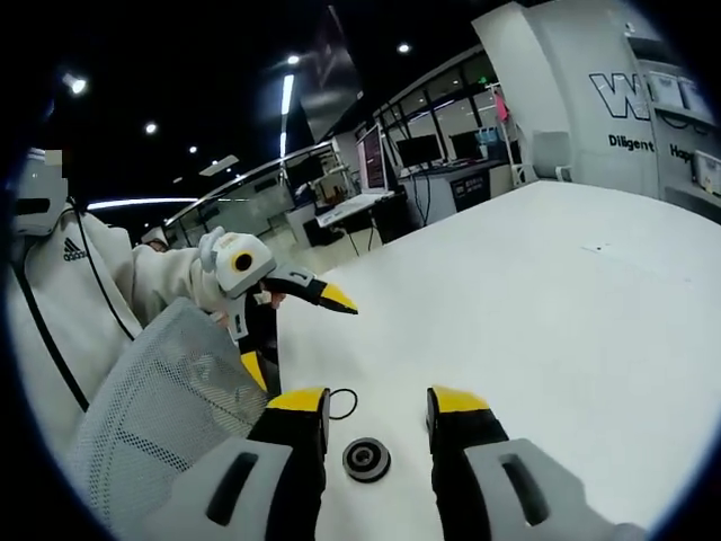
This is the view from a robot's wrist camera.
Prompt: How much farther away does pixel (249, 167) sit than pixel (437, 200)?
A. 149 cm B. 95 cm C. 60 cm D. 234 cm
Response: D

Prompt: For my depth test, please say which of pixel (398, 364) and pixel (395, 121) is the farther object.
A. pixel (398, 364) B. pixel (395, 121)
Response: B

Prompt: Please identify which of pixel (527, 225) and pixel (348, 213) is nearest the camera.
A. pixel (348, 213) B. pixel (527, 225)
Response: B

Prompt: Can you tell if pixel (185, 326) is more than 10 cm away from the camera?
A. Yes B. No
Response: A

